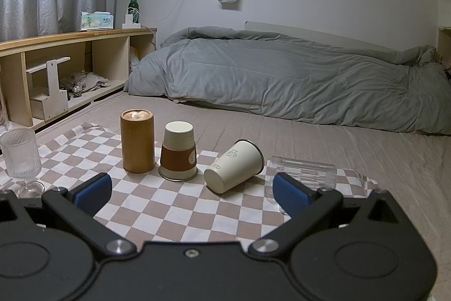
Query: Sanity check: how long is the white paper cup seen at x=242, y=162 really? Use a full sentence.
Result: The overall length of the white paper cup seen at x=242, y=162 works out to 12.3 cm.
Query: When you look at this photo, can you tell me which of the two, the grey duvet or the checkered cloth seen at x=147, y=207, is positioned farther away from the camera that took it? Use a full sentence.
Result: Between the grey duvet and the checkered cloth seen at x=147, y=207, the object deeper in the scene is the grey duvet.
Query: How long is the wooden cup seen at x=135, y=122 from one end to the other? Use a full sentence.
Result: The object referred to as the wooden cup seen at x=135, y=122 is roughly 13.3 cm long.
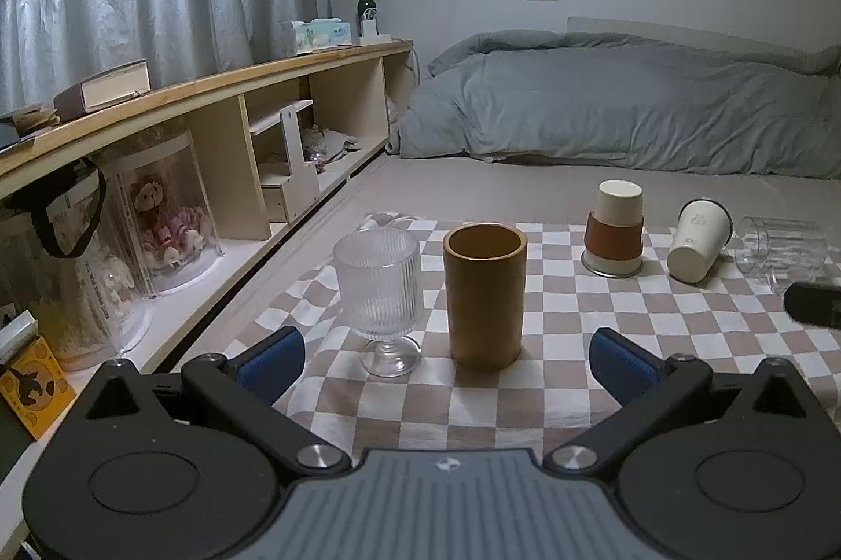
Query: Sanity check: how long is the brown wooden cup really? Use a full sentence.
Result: The overall length of the brown wooden cup works out to 13.4 cm.
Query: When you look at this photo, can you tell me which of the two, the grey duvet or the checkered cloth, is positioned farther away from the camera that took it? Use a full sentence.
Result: Between the grey duvet and the checkered cloth, the object deeper in the scene is the grey duvet.
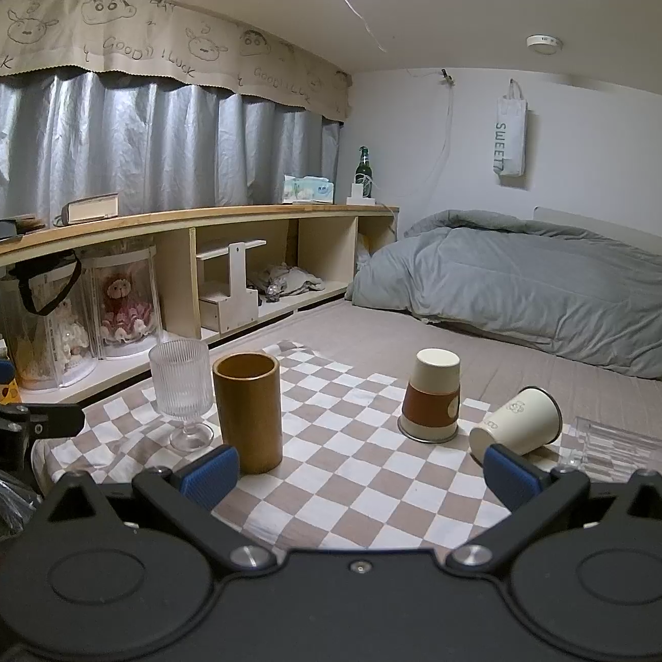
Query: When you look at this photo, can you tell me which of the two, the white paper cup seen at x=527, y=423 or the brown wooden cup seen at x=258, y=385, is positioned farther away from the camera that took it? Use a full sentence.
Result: Between the white paper cup seen at x=527, y=423 and the brown wooden cup seen at x=258, y=385, the object deeper in the scene is the white paper cup.
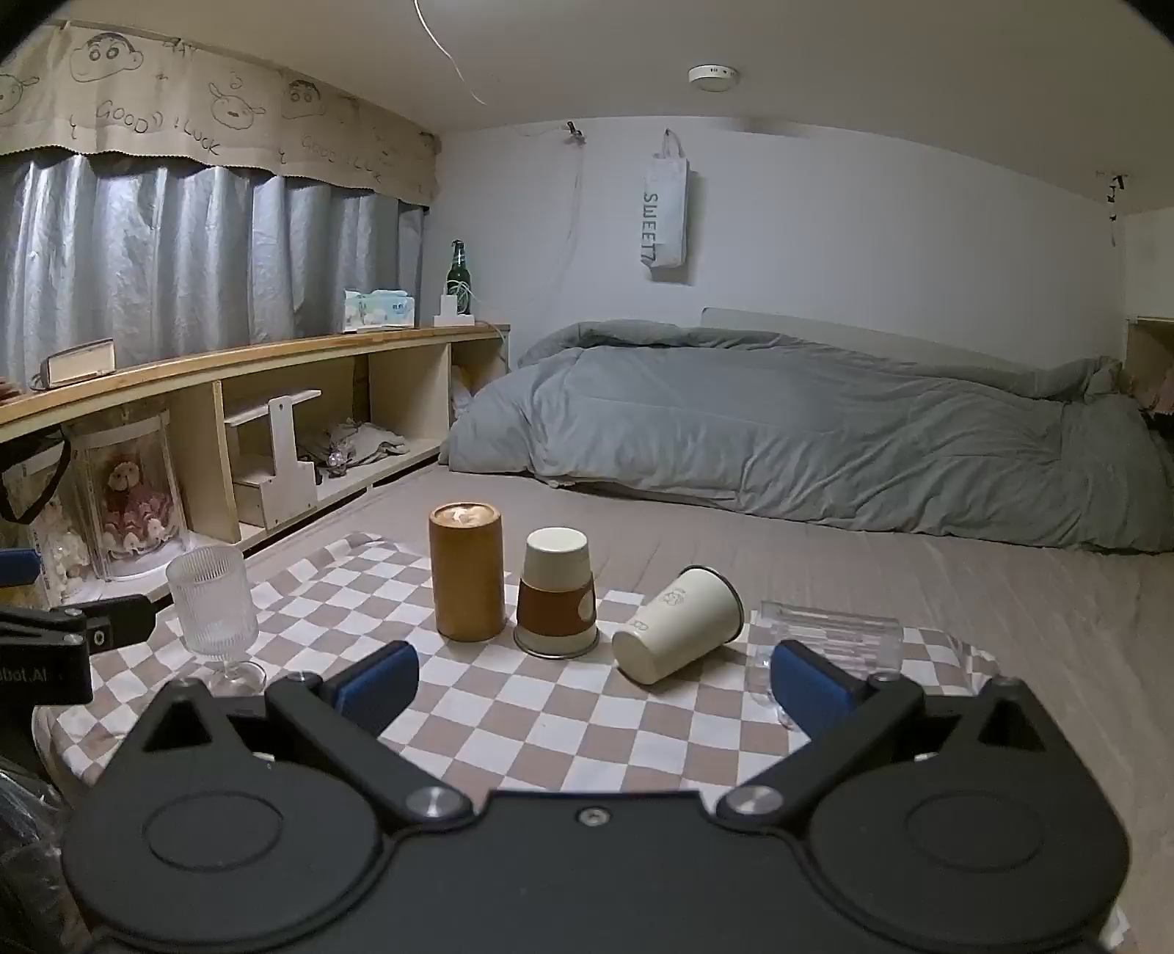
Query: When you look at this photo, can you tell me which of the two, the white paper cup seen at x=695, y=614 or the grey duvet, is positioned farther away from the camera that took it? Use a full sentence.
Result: Between the white paper cup seen at x=695, y=614 and the grey duvet, the object deeper in the scene is the grey duvet.
